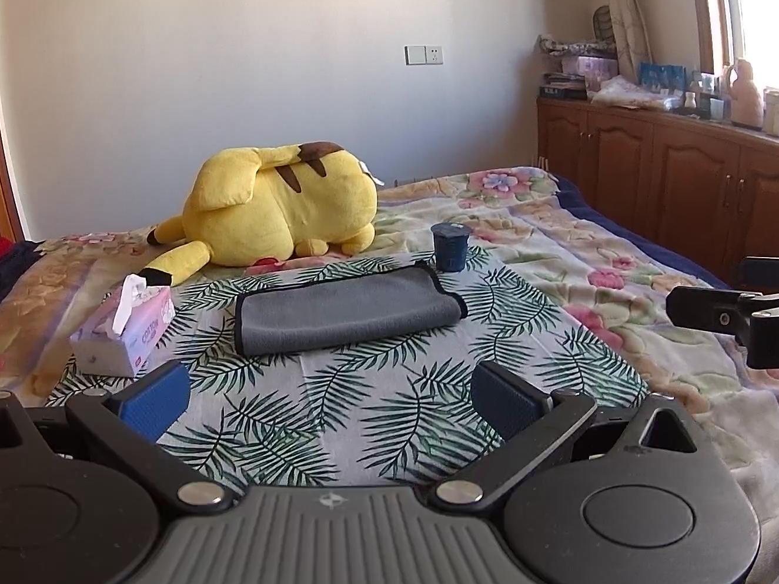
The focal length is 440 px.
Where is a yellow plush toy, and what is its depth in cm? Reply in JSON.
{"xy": [256, 204], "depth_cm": 78.3}
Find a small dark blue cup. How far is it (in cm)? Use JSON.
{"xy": [451, 236], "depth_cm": 65.7}
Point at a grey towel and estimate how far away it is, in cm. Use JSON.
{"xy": [405, 300], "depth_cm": 58.8}
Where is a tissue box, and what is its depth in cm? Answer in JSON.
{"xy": [102, 356], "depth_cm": 46.2}
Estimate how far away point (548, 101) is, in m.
1.73
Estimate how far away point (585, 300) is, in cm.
58.9
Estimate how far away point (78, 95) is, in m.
1.51
